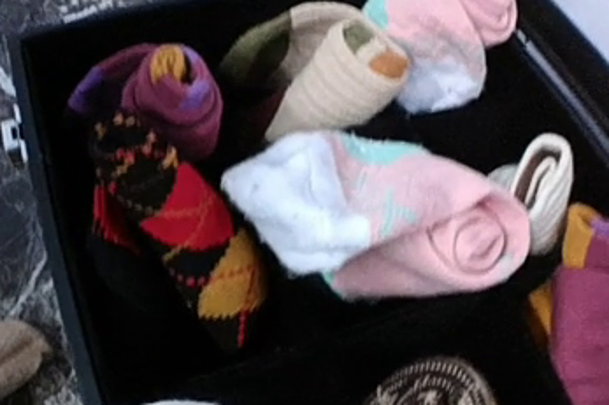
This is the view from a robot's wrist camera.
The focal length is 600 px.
Ignoring the half of the frame that the argyle sock @ (206, 249) is missing from, which half remains to look at, left or right? Answer in JSON.
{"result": "left"}

Which direction, right or left, would you tug the argyle sock @ (206, 249) to get it farther from the middle of the image? Answer in JSON.
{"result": "left"}

